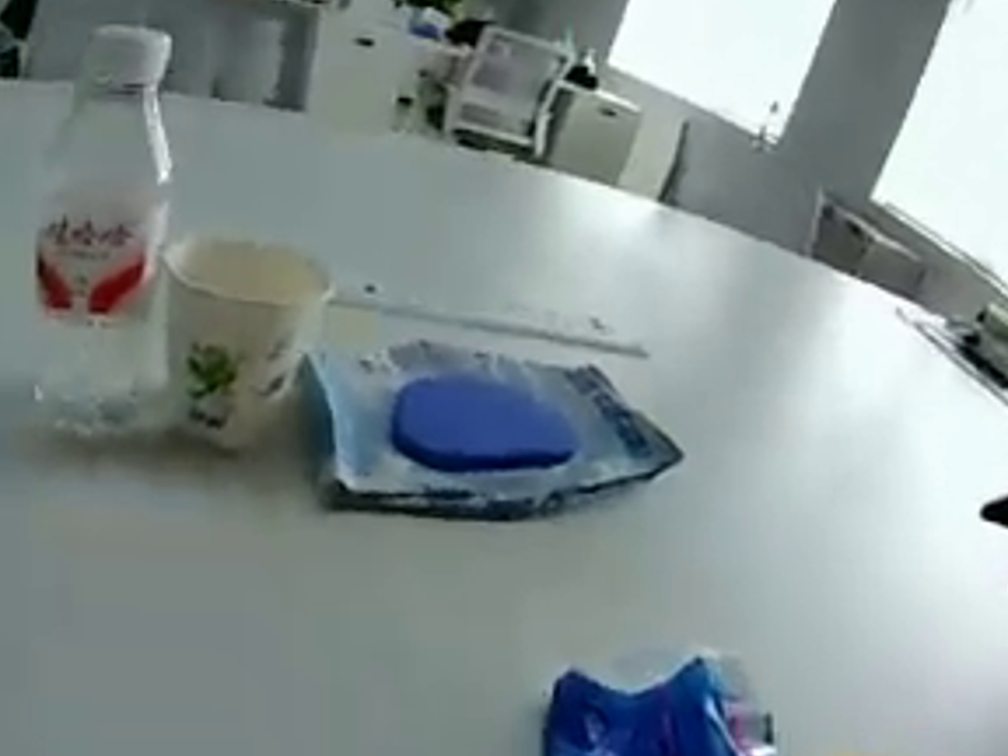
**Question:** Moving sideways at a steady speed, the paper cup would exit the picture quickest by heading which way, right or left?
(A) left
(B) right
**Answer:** A

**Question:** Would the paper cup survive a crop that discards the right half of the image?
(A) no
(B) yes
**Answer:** B

